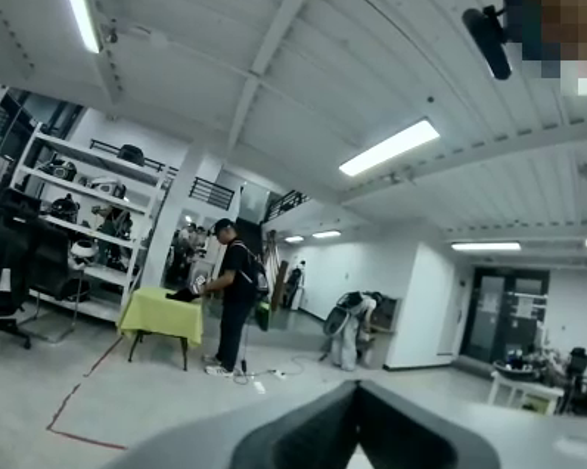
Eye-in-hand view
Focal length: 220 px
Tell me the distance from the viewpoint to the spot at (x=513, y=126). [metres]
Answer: 1.404 m.
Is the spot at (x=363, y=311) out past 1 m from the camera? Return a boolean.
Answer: True
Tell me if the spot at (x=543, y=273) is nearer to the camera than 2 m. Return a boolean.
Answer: False
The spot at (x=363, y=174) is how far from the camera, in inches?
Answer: 132.3 in.
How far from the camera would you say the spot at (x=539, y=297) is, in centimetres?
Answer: 287.5 cm.
